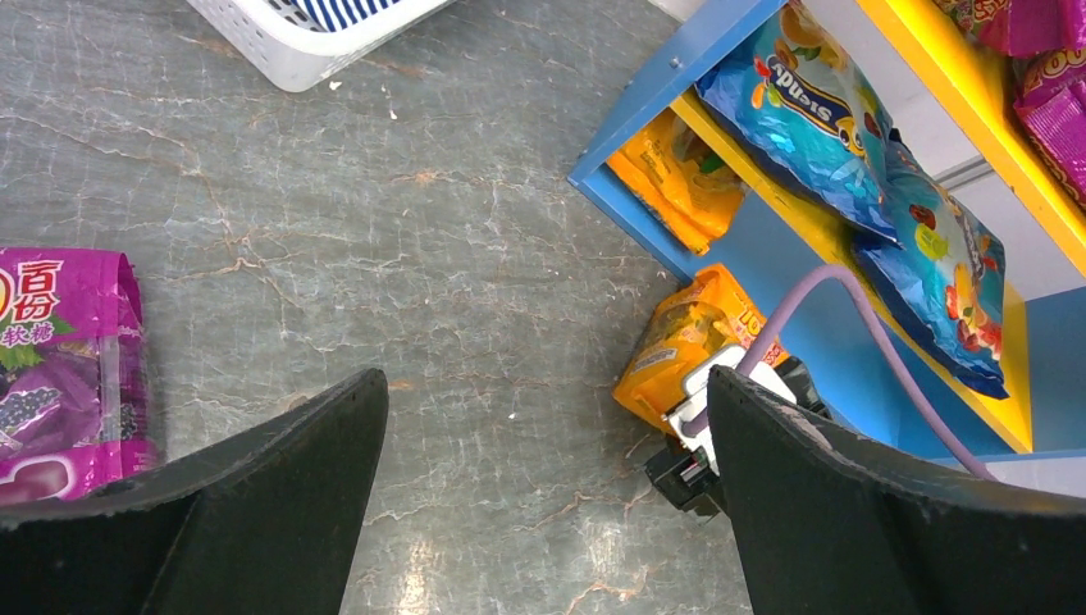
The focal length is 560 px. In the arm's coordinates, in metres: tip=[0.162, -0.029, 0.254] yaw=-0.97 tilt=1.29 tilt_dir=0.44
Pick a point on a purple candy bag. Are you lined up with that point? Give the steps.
Purple candy bag: pixel (58, 372)
Spot straight below the gripper: (355, 461)
Offset right in the picture ~ -0.146 m
Offset up in the picture ~ 0.027 m
Picture right, in the arm's axes = (cos(yaw), sin(yaw)) = (cos(-0.97), sin(-0.97)) = (0.565, -0.825)
Picture up, in the arm's axes = (-sin(yaw), cos(yaw)) = (0.825, 0.565)
Move = offset right * picture right + offset up * picture up = -0.146 * (0.565, -0.825) + 0.027 * (0.825, 0.565) = (-0.060, 0.136) m
Goal = tip + move = (0.162, -0.029) + (-0.060, 0.136) = (0.102, 0.107) m
Length of the move = sqrt((-0.060)**2 + 0.136**2) = 0.149 m
Lined up (within 0.02 m)? 0.149 >= 0.02, so no
